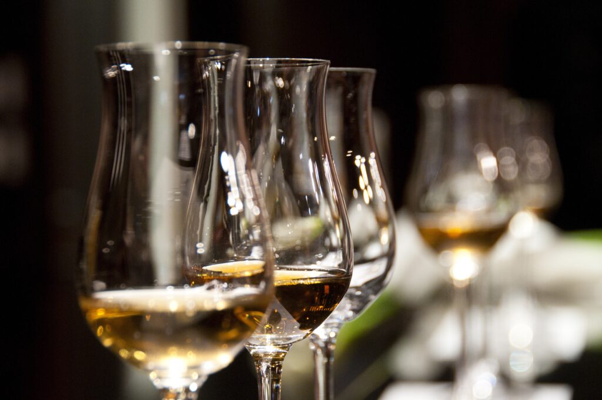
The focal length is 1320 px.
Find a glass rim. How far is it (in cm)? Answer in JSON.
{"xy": [170, 46], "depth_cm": 42.8}
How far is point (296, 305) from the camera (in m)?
0.468
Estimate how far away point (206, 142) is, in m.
0.442
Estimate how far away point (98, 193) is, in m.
0.431
